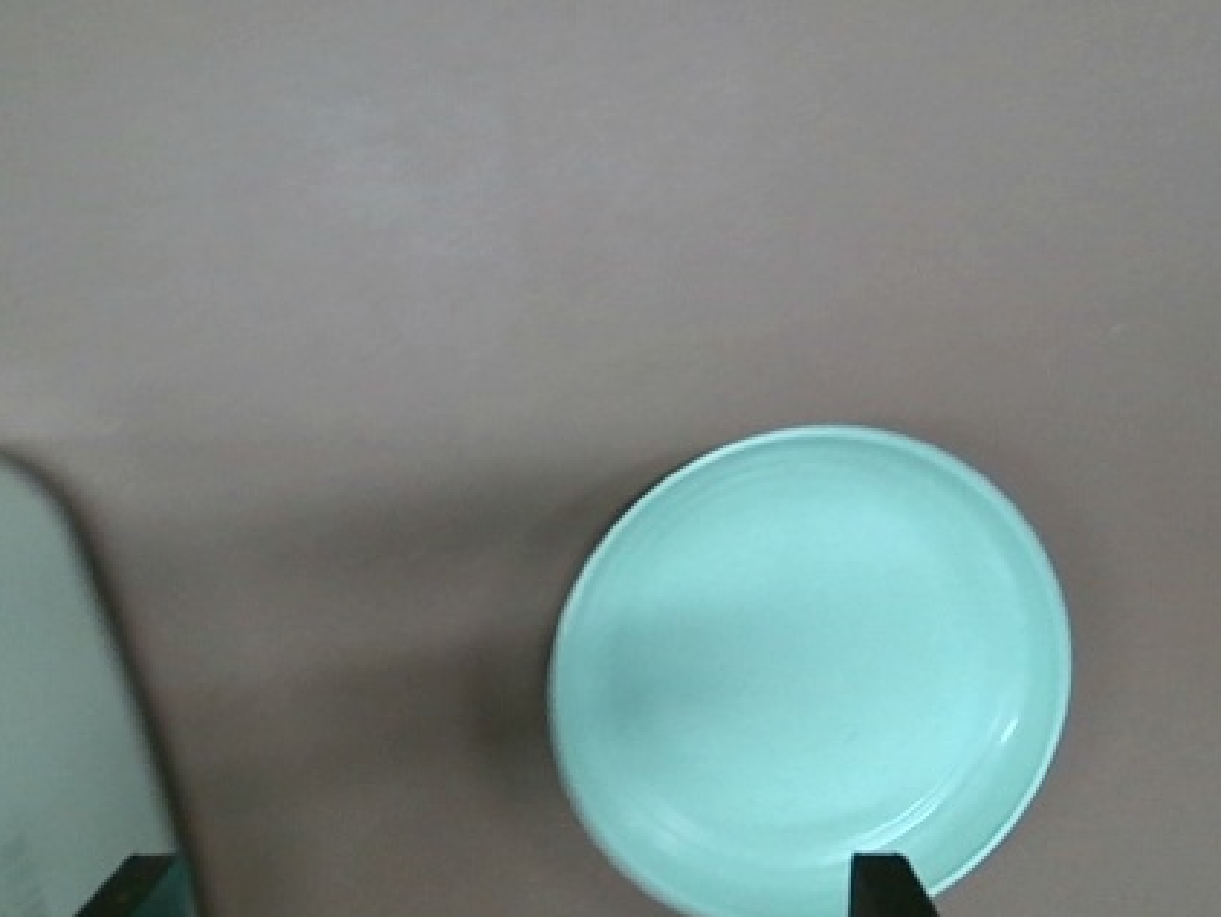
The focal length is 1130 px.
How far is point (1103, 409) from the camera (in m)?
0.44
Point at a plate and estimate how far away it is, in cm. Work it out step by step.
Pixel: (811, 649)
Edge pixels: (563, 776), (1055, 579)
Apparent span = sqrt((1055 - 563)^2 + (776 - 579)^2) = 530 px
Actual span: about 20.2 cm
Distance from the camera = focal length * actual span / apparent span = 1130 * 20.2 / 530 = 43.1 cm
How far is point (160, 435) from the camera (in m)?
0.41
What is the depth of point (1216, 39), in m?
0.42
